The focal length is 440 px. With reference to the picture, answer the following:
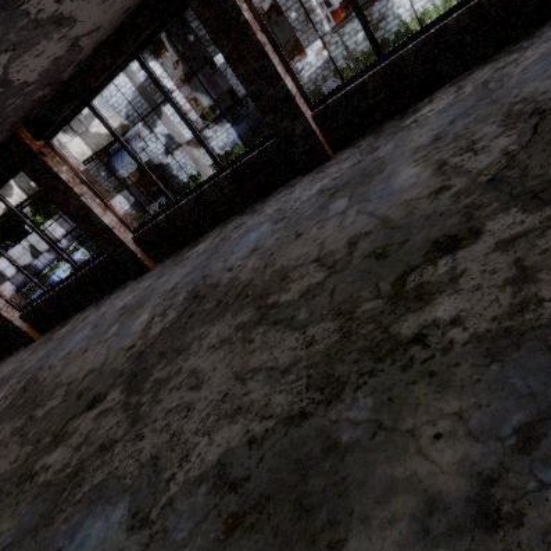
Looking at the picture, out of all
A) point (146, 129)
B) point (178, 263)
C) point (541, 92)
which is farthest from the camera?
point (146, 129)

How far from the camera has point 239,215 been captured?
8.50m

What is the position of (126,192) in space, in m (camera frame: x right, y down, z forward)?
(-9.74, -5.27, 32.14)

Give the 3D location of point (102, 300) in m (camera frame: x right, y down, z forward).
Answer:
(-3.86, 0.65, 10.53)

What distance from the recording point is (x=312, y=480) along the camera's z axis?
7.45 ft

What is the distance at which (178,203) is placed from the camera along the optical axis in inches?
356

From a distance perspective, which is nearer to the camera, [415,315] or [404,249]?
[415,315]

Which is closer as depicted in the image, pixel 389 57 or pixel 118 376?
pixel 118 376

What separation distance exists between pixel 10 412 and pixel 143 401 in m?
4.53

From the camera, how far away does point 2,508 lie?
469 centimetres

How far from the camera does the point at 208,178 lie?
859 centimetres

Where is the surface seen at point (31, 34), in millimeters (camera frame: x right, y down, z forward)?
(-2508, -2457, 5371)

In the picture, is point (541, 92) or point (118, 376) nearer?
point (541, 92)

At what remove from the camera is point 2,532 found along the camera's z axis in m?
4.24

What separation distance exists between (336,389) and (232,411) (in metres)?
0.98

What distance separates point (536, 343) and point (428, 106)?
17.0ft

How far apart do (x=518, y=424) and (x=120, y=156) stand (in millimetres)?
31562

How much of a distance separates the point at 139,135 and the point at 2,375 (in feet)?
71.8

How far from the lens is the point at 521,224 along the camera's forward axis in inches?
115

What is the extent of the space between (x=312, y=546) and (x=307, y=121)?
6463 mm

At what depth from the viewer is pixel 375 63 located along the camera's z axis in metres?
6.91

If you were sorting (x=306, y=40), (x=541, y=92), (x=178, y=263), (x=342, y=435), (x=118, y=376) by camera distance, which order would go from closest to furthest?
(x=342, y=435), (x=541, y=92), (x=118, y=376), (x=178, y=263), (x=306, y=40)

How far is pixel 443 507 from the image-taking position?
1.69 metres
